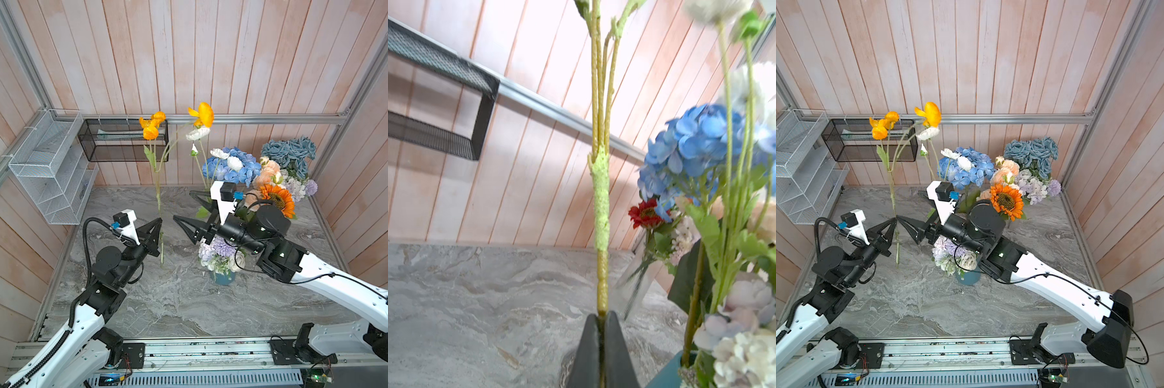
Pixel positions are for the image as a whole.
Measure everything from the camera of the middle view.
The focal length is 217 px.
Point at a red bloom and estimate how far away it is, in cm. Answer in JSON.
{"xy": [646, 214], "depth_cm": 49.4}
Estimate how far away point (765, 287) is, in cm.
19.9
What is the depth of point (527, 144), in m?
0.557
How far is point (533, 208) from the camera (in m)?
0.649
